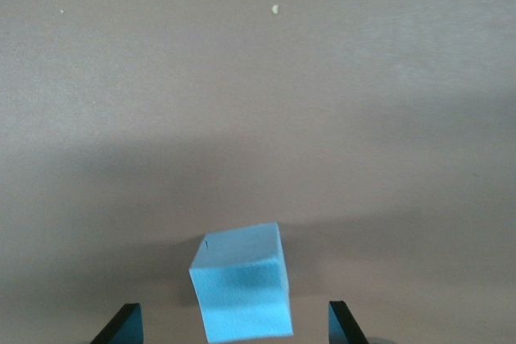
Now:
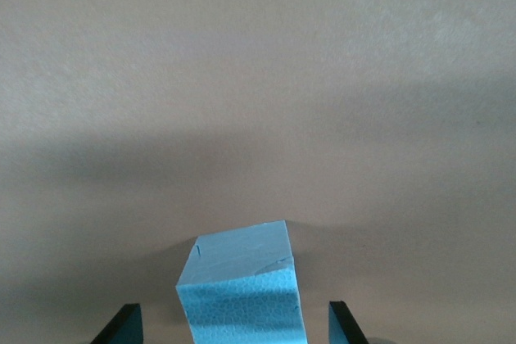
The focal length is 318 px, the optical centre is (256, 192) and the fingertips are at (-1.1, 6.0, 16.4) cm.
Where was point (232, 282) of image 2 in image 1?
[232, 268]
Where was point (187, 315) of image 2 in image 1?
[196, 292]
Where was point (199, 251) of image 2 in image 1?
[207, 245]
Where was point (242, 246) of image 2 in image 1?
[242, 242]
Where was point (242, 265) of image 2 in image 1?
[241, 256]
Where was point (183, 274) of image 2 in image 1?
[194, 261]
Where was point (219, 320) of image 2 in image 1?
[221, 297]
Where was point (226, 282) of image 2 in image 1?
[228, 268]
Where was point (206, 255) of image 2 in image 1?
[213, 248]
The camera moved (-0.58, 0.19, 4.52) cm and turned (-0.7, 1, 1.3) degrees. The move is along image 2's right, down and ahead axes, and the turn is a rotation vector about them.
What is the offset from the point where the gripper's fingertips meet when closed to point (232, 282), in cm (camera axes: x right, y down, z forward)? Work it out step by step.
In image 1: (232, 268)
Lens distortion: small
With the camera's turn undone = (232, 268) rotated by (0.7, -1, -1.3) degrees = (228, 265)
Disparity in y = 265 - 282 = -17 px
Pixels from centre = 265 - 192 = 73 px
Depth = (focal length · move down - pixels from centre · move ahead) / disparity = (318 · 0.19 - 73 · 4.52) / (-17) = (60.42 - 329.96) / (-17) = -269.54 / (-17) = 15.9 cm
Right of the camera = (x - centre x) · depth / focal length = (232 - 256) · 15.9 / 318 = -1.2 cm
Down from the camera = (y - centre y) · depth / focal length = (282 - 192) · 15.9 / 318 = 4.5 cm
Offset = (right, down, depth) - fingertips = (-1.2, 4.5, 15.9) - (-1.1, 6.0, 16.4) = (-0.1, -1.5, -0.5) cm
Is that point where the fingertips would close? maybe
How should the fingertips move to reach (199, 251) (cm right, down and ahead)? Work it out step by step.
In image 1: (207, 245)
Lens distortion: small
With the camera's turn undone = (207, 245) rotated by (0.7, -1, -1.3) degrees = (203, 242)
Disparity in y = 242 - 251 = -9 px, too small to triangulate
Depth ≈ 18.9 cm
Right of the camera = (x - centre x) · depth / focal length = (199 - 256) · 18.9 / 318 = -3.4 cm
Down from the camera = (y - centre y) · depth / focal length = (251 - 192) · 18.9 / 318 = 3.5 cm
Offset = (right, down, depth) - fingertips = (-3.4, 3.5, 18.9) - (-1.1, 6.0, 16.4) = (-2.3, -2.5, 2.5) cm
Is that point where the fingertips would close? no
